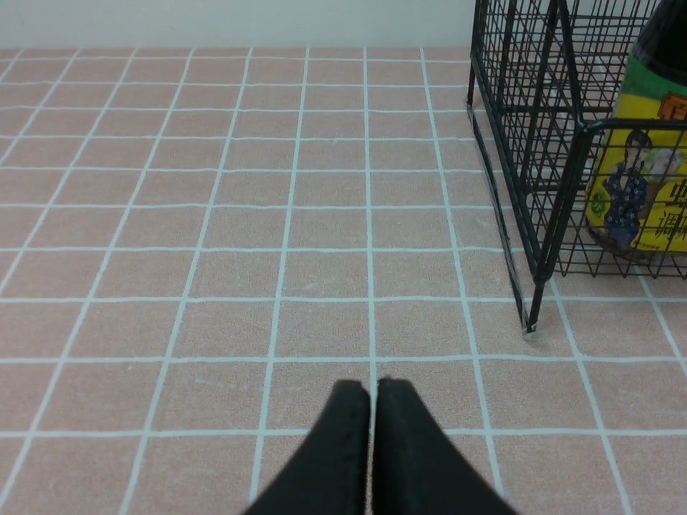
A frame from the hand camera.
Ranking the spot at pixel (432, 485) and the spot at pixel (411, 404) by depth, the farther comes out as the spot at pixel (411, 404).
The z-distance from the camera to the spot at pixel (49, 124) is 47.5 centimeters.
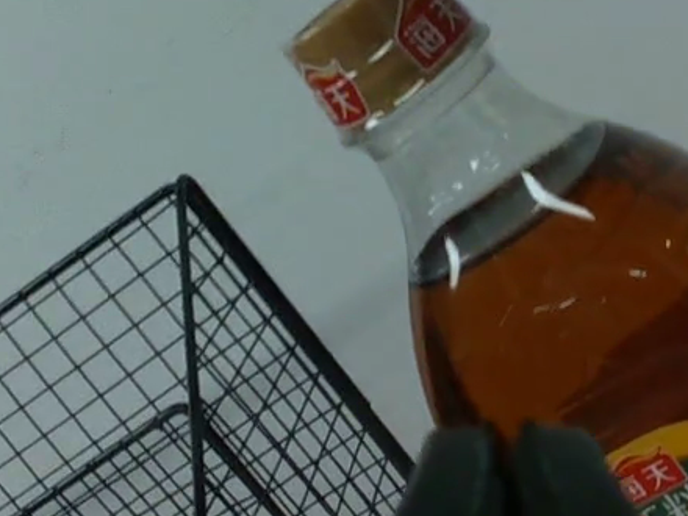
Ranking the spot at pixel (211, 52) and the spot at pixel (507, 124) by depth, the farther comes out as the spot at pixel (211, 52).
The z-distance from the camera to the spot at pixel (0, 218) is 61.6 centimeters.
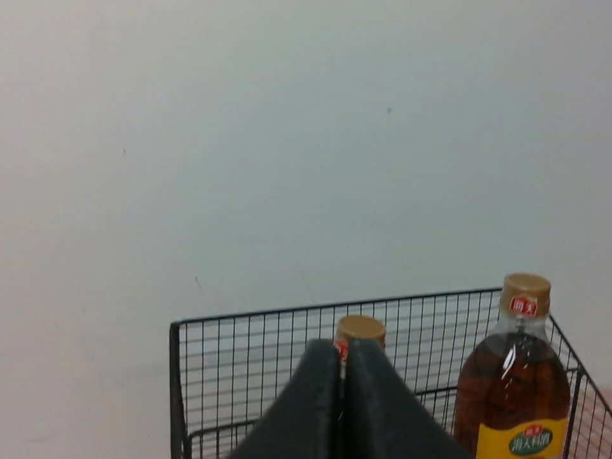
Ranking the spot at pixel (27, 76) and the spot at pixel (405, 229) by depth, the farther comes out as the spot at pixel (405, 229).
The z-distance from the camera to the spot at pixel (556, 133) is 67.3 centimeters.
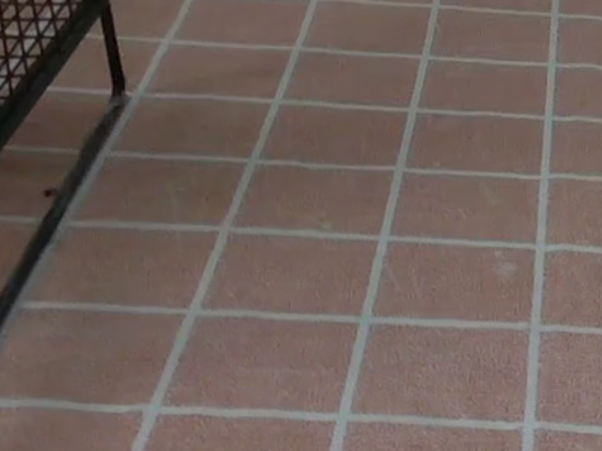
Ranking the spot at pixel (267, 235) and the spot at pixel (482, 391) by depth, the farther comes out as the spot at pixel (267, 235).
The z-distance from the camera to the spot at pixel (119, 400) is 38.3 centimeters.
